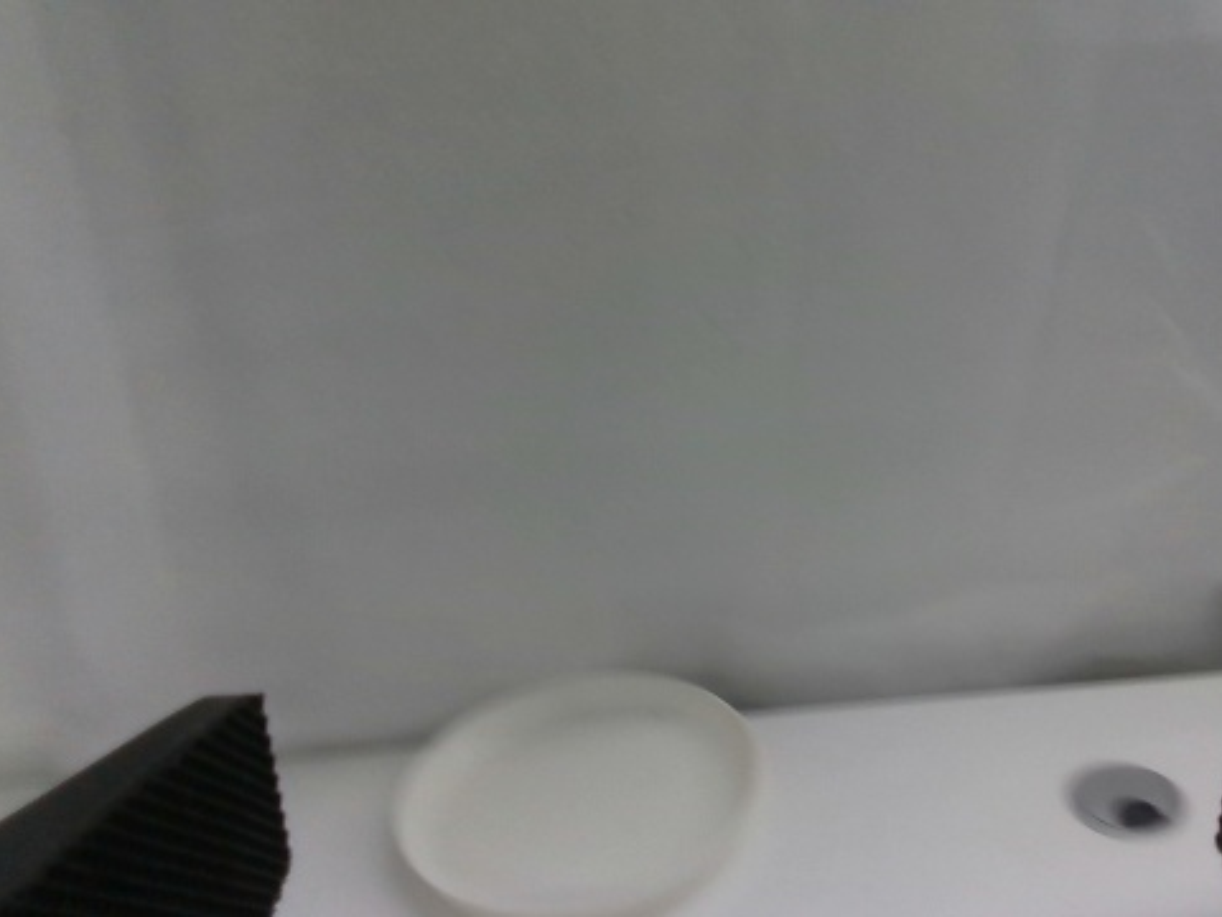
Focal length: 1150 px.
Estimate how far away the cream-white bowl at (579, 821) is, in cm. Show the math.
Physical size: about 18.4 cm
Edge pixels: (395, 794), (752, 794)
Apparent size = 752 - 395 = 357 px
Distance from the camera = focal length * physical size / apparent size = 1150 * 18.4 / 357 = 59.3 cm
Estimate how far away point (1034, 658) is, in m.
0.708
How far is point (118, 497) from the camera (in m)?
0.595
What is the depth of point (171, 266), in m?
0.555
